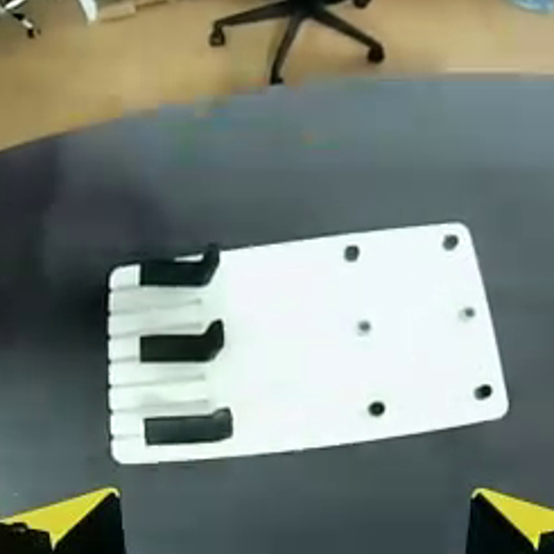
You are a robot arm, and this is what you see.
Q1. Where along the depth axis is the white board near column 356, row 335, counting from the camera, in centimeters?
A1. 35.3 cm

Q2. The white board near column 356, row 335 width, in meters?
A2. 0.158 m

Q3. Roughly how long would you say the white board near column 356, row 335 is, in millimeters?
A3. 296 mm

